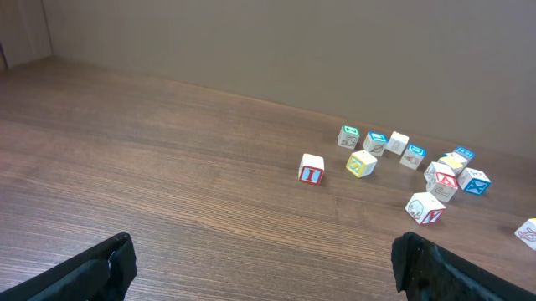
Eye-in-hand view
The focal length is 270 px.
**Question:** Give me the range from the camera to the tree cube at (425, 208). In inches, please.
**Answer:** It's 13.9 inches away.

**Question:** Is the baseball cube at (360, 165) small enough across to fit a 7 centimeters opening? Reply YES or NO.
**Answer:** YES

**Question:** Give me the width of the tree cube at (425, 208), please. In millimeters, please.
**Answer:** Maybe 44 millimeters.

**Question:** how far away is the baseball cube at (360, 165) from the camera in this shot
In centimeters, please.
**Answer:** Roughly 42.4 centimeters from the viewpoint.

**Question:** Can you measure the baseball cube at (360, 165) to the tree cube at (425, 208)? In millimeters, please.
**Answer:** Estimated: 107 millimeters.

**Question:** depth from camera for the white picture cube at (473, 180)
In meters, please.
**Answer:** Its depth is about 0.442 meters.

